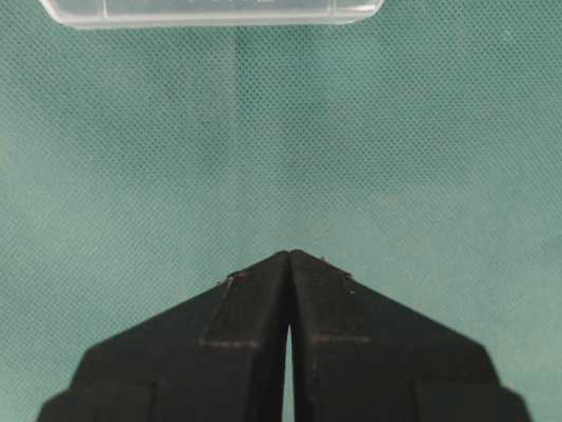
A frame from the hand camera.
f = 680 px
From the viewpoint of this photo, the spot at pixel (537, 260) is 22.8 cm away.
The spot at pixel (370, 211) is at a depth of 21.6 cm.
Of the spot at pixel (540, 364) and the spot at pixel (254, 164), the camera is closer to the spot at pixel (254, 164).
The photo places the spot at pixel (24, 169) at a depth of 20.3 cm.
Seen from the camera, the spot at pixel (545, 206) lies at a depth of 22.1 cm.
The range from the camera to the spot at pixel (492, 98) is 20.7 cm.
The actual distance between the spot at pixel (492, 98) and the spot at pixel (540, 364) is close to 10.2 cm.
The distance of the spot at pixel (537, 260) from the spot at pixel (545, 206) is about 1.9 cm.
